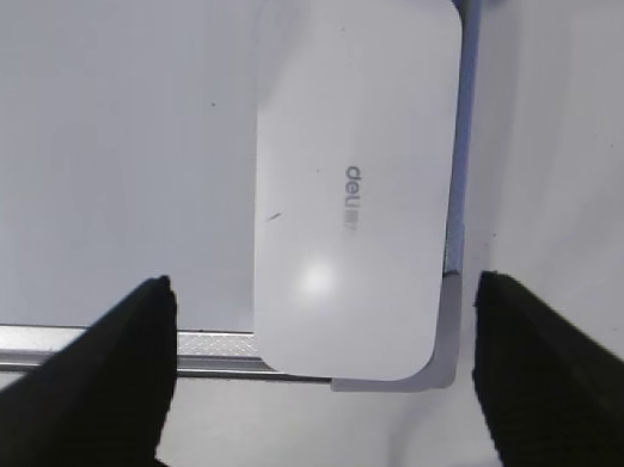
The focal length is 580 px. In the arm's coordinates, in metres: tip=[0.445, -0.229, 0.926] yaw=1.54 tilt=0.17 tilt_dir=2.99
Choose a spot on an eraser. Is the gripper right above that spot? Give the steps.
Eraser: at (355, 174)
Going straight down, the gripper lands at: (315, 218)
Gap right in the image ≈ 0.013 m
Gap up in the image ≈ 0.013 m
Image right, in the arm's axes = (cos(yaw), sin(yaw)) = (cos(1.54), sin(1.54)) = (0.031, 1.000)
Image up, in the arm's axes = (-sin(yaw), cos(yaw)) = (-1.000, 0.031)
Move = gap right × image right + gap up × image up = 0.013 × (0.031, 1.000) + 0.013 × (-1.000, 0.031) = (-0.013, 0.013) m
New position = tip + move = (0.445, -0.229) + (-0.013, 0.013) = (0.432, -0.216) m
Distance to move = √((-0.013)² + 0.013²) = 0.018 m
Lined up (within 0.02 m)? 0.018 < 0.02, so yes
